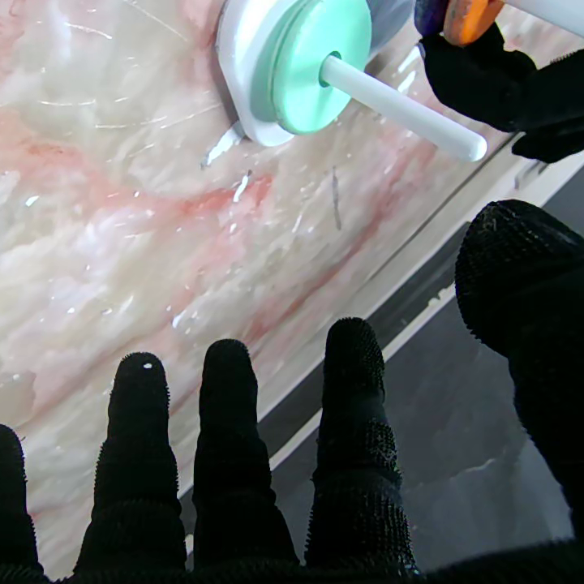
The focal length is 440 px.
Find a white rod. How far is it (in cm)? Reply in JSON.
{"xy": [437, 128], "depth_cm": 16.8}
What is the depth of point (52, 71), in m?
0.14
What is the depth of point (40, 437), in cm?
28.1
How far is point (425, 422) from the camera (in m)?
0.51
